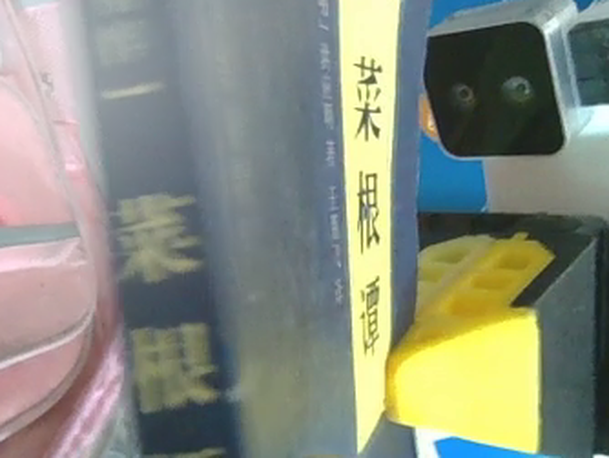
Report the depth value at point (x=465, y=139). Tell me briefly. Looks like 23.1 cm.
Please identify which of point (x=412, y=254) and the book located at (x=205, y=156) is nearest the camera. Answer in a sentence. The nearer one is the book located at (x=205, y=156).
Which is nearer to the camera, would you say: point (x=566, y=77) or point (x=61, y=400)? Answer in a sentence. Point (x=566, y=77) is nearer.
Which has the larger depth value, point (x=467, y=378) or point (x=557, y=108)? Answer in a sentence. The more distant is point (x=557, y=108).
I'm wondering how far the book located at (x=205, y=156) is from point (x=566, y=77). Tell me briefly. Just about 17.6 cm.
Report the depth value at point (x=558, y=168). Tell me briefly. Estimated at 22.8 cm.
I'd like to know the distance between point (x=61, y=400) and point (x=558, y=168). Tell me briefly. Straight line: 24.2 cm.
